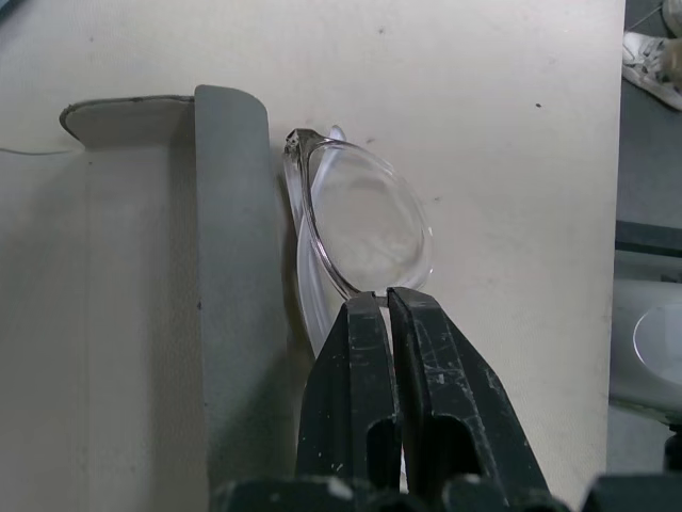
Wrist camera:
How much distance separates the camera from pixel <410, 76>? 15.7 centimeters.
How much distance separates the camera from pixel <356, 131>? 14.9 centimeters.
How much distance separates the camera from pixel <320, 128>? 14.8 centimeters.
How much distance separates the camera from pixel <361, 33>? 15.9 centimeters.
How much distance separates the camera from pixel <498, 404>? 6.1 centimeters.
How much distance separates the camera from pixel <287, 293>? 12.3 centimeters.
